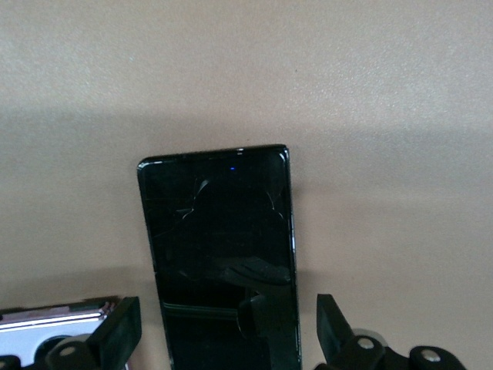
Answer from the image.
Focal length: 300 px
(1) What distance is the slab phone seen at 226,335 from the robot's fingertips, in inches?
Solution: 0.7 inches
